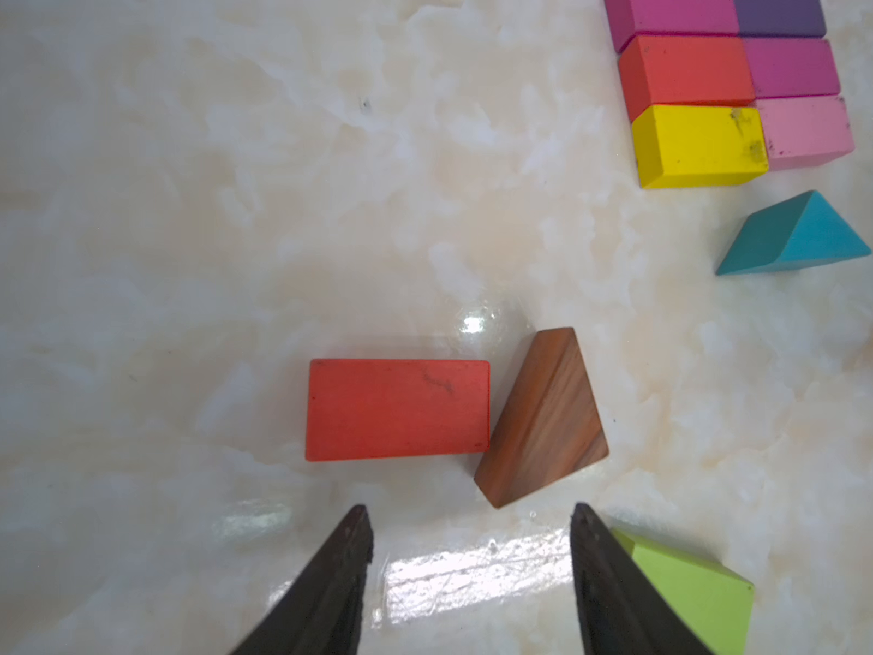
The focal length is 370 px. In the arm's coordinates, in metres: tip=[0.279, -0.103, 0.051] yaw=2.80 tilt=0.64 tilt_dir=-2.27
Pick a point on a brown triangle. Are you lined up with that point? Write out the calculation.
Brown triangle: at (549, 438)
Spot straight below the gripper: (444, 479)
Gap right in the picture ≈ 0.029 m
Gap up in the picture ≈ 0.018 m
Picture right, in the arm's axes = (cos(yaw), sin(yaw)) = (cos(2.80), sin(2.80)) = (-0.942, 0.335)
Picture up, in the arm's axes = (-sin(yaw), cos(yaw)) = (-0.335, -0.942)
Move = gap right × picture right + gap up × picture up = 0.029 × (-0.942, 0.335) + 0.018 × (-0.335, -0.942) = (-0.033, -0.007) m
Goal = tip + move = (0.279, -0.103) + (-0.033, -0.007) = (0.246, -0.110) m
Length of the move = √((-0.033)² + (-0.007)²) = 0.034 m
Lined up (within 0.02 m)? 0.034 ≥ 0.02, so no
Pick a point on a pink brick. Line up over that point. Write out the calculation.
Pink brick: at (792, 64)
Spot straight below the gripper: (444, 479)
Gap right in the picture ≈ 0.169 m
Gap up in the picture ≈ 0.176 m
Picture right, in the arm's axes = (cos(yaw), sin(yaw)) = (cos(2.80), sin(2.80)) = (-0.942, 0.335)
Picture up, in the arm's axes = (-sin(yaw), cos(yaw)) = (-0.335, -0.942)
Move = gap right × picture right + gap up × picture up = 0.169 × (-0.942, 0.335) + 0.176 × (-0.335, -0.942) = (-0.218, -0.109) m
Goal = tip + move = (0.279, -0.103) + (-0.218, -0.109) = (0.061, -0.212) m
Length of the move = √((-0.218)² + (-0.109)²) = 0.244 m
Lined up before the move (within 0.02 m)? 0.244 ≥ 0.02, so no
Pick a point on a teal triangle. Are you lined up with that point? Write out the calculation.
Teal triangle: at (796, 235)
Spot straight below the gripper: (444, 479)
Gap right in the picture ≈ 0.140 m
Gap up in the picture ≈ 0.088 m
Picture right, in the arm's axes = (cos(yaw), sin(yaw)) = (cos(2.80), sin(2.80)) = (-0.942, 0.335)
Picture up, in the arm's axes = (-sin(yaw), cos(yaw)) = (-0.335, -0.942)
Move = gap right × picture right + gap up × picture up = 0.140 × (-0.942, 0.335) + 0.088 × (-0.335, -0.942) = (-0.161, -0.036) m
Goal = tip + move = (0.279, -0.103) + (-0.161, -0.036) = (0.118, -0.139) m
Length of the move = √((-0.161)² + (-0.036)²) = 0.165 m
Lined up (within 0.02 m)? 0.165 ≥ 0.02, so no
